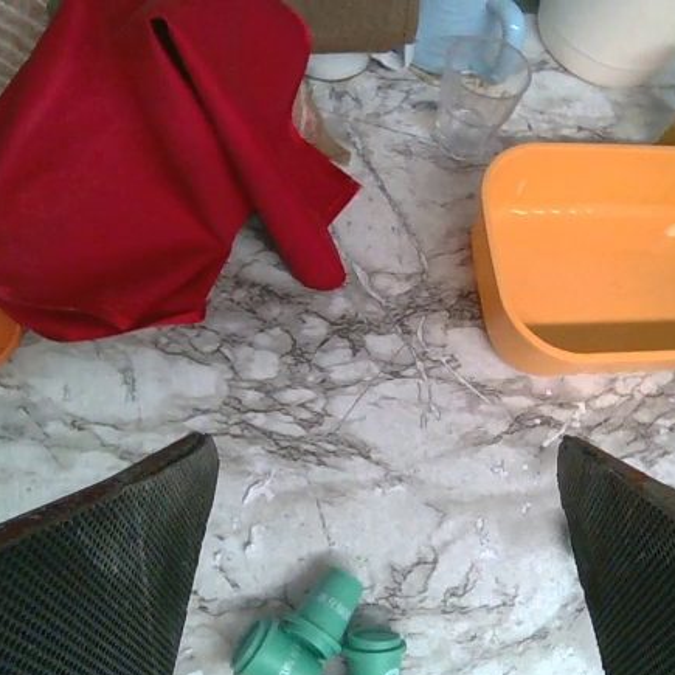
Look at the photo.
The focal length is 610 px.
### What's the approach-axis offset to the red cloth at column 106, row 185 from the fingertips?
approximately 25 cm

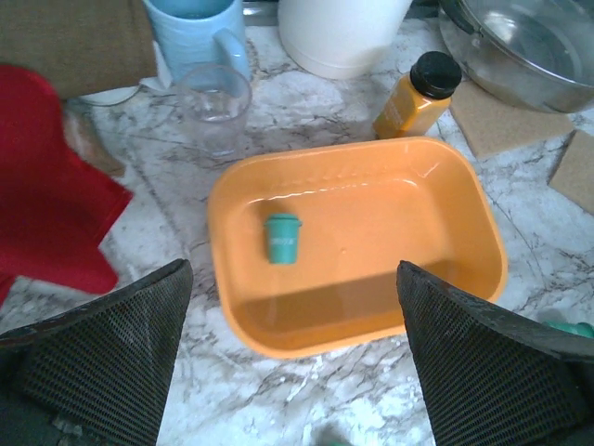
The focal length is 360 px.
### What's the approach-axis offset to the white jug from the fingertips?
approximately 30 cm

